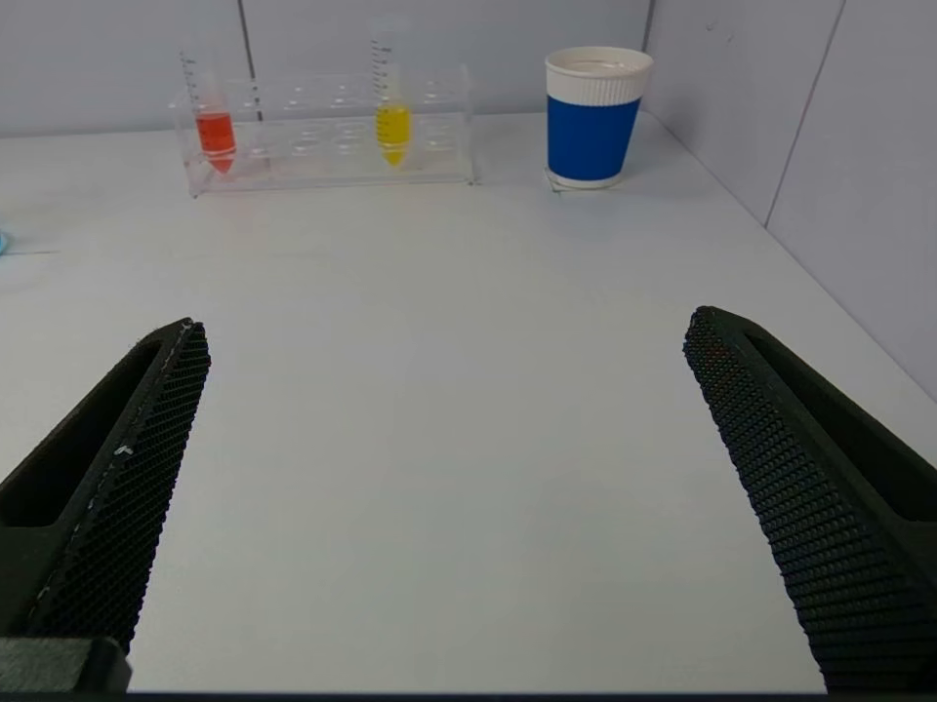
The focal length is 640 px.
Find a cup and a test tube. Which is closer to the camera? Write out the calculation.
Cup: pixel (594, 74), depth ≈ 44.0 cm
Test tube: pixel (387, 69), depth ≈ 48.9 cm
Comparison: 44.0 < 48.9
Answer: cup
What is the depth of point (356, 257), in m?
0.433
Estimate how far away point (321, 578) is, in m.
0.241
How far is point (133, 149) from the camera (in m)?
0.627
